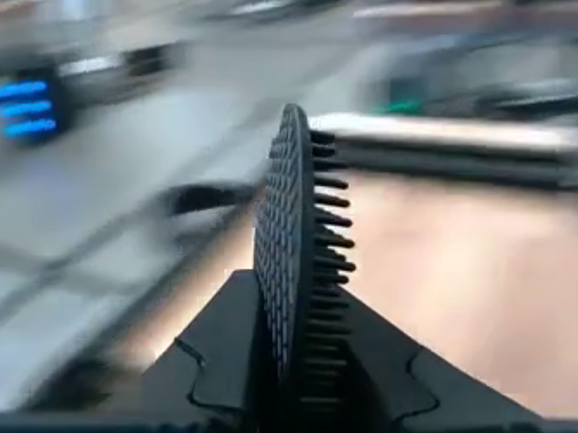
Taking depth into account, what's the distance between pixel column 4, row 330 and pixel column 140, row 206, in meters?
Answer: A string stretched from pixel column 4, row 330 to pixel column 140, row 206 would measure 0.92 meters.
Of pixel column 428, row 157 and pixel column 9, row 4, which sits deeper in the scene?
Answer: Of pixel column 428, row 157 and pixel column 9, row 4, the camera is farther from pixel column 9, row 4.
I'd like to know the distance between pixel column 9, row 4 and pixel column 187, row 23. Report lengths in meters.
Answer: The distance separating pixel column 9, row 4 and pixel column 187, row 23 is roughly 1.69 meters.
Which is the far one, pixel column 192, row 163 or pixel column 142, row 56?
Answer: Of pixel column 192, row 163 and pixel column 142, row 56, the more remote from the camera is pixel column 142, row 56.
